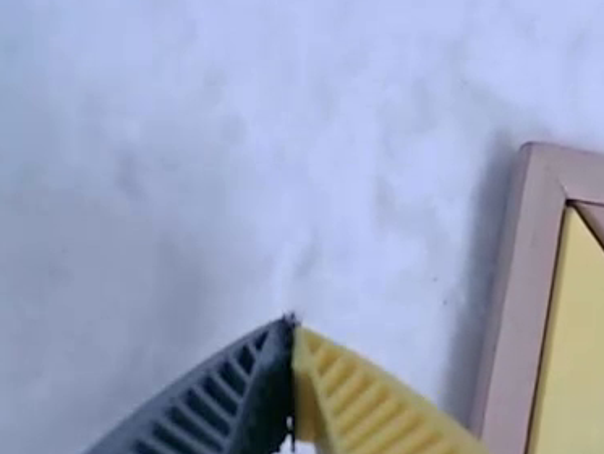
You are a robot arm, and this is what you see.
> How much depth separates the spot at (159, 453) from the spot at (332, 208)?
Approx. 0.042 metres.
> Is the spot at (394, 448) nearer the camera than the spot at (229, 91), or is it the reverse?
The spot at (394, 448).
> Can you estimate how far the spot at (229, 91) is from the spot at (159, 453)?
Approx. 0.068 metres.
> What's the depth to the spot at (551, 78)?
Approx. 0.141 metres.
